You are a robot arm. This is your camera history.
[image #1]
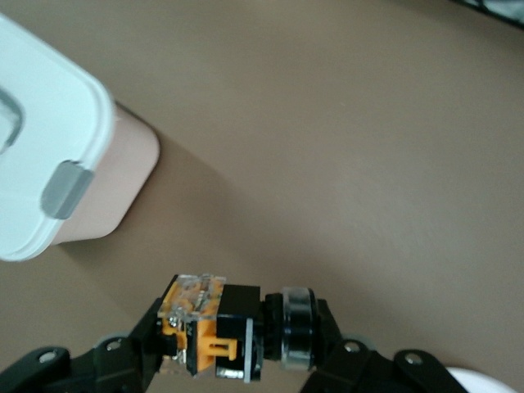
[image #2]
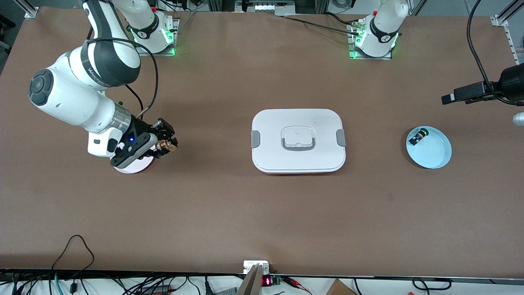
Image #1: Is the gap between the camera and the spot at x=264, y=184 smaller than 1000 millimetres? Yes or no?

yes

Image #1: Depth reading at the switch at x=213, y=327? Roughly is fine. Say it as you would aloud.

one hundred twenty-three millimetres

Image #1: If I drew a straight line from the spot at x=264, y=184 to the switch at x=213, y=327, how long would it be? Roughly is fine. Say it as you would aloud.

three hundred thirty-two millimetres

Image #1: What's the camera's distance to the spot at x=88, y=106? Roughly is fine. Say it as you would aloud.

three hundred forty-eight millimetres

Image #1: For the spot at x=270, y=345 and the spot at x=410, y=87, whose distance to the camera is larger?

the spot at x=410, y=87

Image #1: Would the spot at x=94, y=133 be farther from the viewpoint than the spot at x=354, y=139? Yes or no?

no

